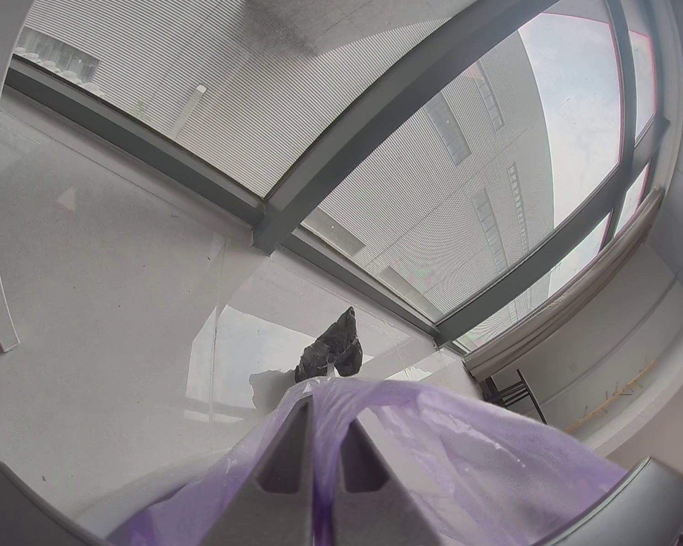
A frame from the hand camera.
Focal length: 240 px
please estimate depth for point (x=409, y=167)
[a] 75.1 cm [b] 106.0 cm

a

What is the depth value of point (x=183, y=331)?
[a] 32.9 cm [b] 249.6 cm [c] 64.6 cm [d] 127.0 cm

a

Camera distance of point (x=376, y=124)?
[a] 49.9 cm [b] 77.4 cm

a

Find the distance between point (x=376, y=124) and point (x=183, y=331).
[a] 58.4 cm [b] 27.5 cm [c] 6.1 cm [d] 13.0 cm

a

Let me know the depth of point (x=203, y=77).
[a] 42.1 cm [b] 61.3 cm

a

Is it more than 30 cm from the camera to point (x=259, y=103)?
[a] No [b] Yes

b

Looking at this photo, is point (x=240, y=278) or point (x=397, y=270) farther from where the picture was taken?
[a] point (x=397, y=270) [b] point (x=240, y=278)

a

